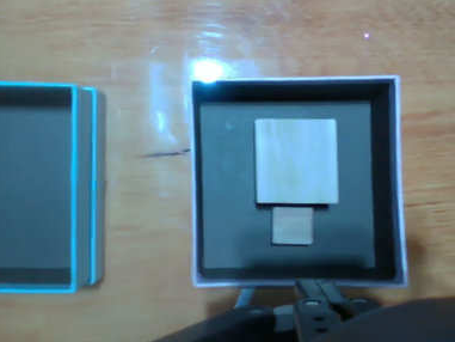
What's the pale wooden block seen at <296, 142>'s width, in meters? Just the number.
0.056
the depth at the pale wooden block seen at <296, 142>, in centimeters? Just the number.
38.2
